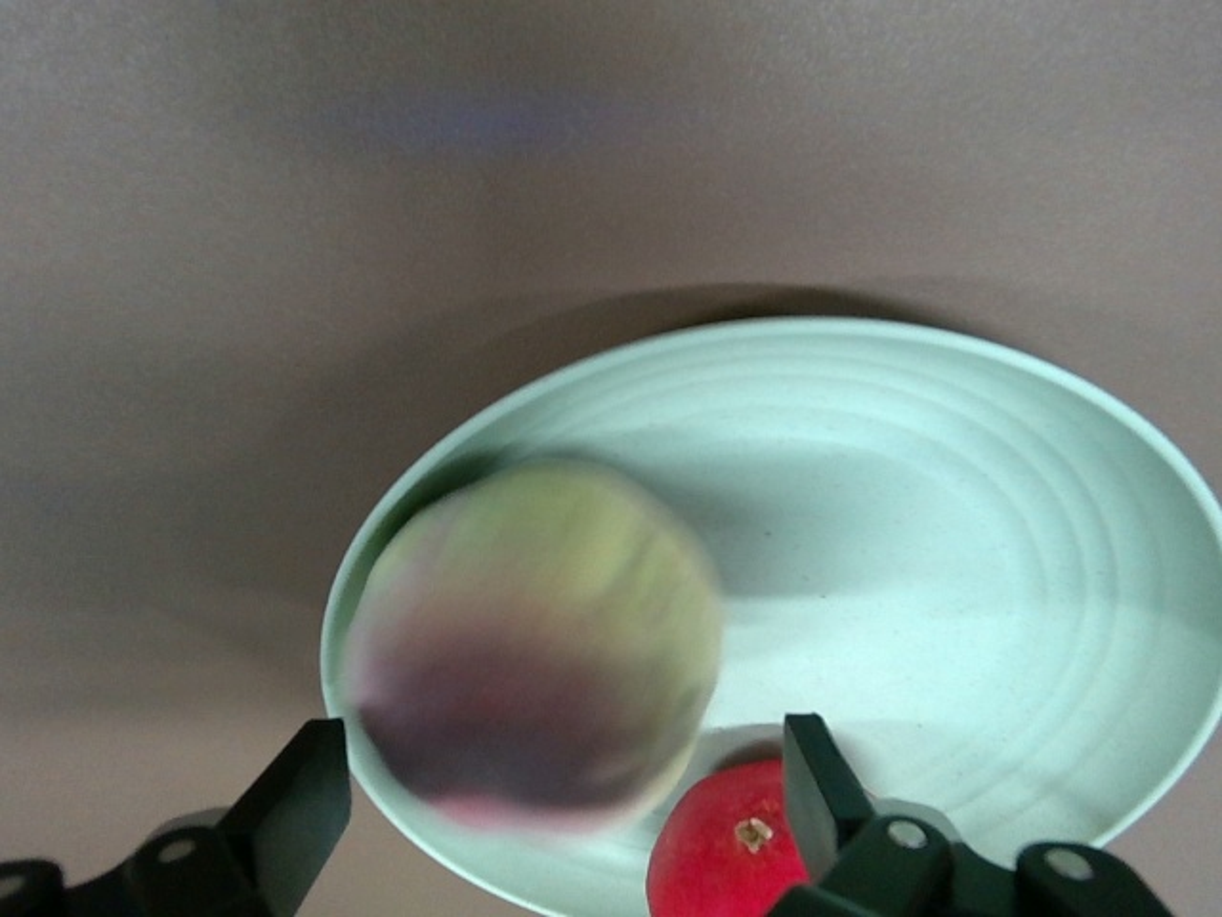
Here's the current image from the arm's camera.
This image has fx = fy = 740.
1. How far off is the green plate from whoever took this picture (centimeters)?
~18.6 cm.
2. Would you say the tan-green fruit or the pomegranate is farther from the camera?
The pomegranate.
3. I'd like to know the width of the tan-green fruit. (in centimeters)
~7.6 cm.
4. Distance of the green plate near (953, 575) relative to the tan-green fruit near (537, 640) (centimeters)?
~11.3 cm.
